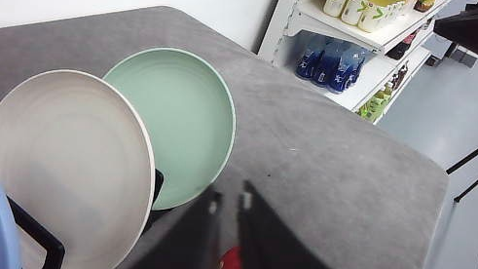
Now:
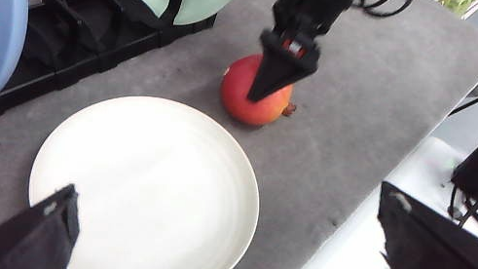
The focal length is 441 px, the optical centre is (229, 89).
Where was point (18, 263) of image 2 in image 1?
on the gripper
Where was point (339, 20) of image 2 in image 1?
[304, 166]
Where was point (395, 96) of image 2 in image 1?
[377, 248]
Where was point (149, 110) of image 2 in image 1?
out of view
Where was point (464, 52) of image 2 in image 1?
[419, 181]
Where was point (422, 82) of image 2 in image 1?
[394, 224]
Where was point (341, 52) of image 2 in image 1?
[315, 204]
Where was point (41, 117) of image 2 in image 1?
out of view
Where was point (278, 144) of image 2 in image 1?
out of view
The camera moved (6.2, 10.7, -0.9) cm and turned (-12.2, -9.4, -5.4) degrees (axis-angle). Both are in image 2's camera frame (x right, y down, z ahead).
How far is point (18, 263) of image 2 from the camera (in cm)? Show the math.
Match in image 1: it moves with the camera, so can't triangulate
Depth by eye ≈ 9.1 cm
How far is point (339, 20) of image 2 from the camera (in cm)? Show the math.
Match in image 1: (304, 166)
Lens distortion: small
Without the rotation = (304, 166) rotated by (12.2, 9.4, 5.4) degrees = (376, 83)
Parallax in y = 83 - 20 = 63 px
Pixels from centre = 83 - 89 = -6 px
Depth = (focal length × move down - pixels from centre × move ahead) / parallax = (441 × 10.7 - (-6) × (-0.9)) / 63 = (4718.7 - 5.4) / 63 = 4713.3 / 63 = 74.8 cm
